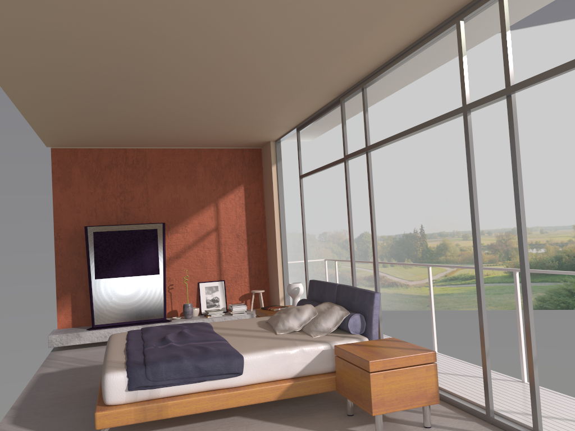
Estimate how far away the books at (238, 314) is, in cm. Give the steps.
Edges: (231, 314), (247, 313)
Actual size ≈ 28.1 cm
Apparent size = √((247 − 231)² + (314 − 313)²) = 16 px
Focal length ≈ 500 px
Depth = focal length × actual size / apparent size = 500 × 28.1 / 16 = 878.1 cm
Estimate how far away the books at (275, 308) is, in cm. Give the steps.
Edges: (261, 307), (287, 307)
Actual size ≈ 34.3 cm
Apparent size = 287 − 261 = 26 px
Depth = focal length × actual size / apparent size = 500 × 34.3 / 26 = 659.6 cm
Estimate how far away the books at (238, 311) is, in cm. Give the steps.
Edges: (229, 311), (246, 310)
Actual size ≈ 28.9 cm
Apparent size = √((246 − 229)² + (311 − 310)²) = 17 px
Depth = focal length × actual size / apparent size = 500 × 28.9 / 17 = 850.0 cm
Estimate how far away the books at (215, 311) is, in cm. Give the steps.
Edges: (204, 311), (223, 310)
Actual size ≈ 30.9 cm
Apparent size = √((223 − 204)² + (311 − 310)²) = 19 px
Depth = focal length × actual size / apparent size = 500 × 30.9 / 19 = 813.2 cm
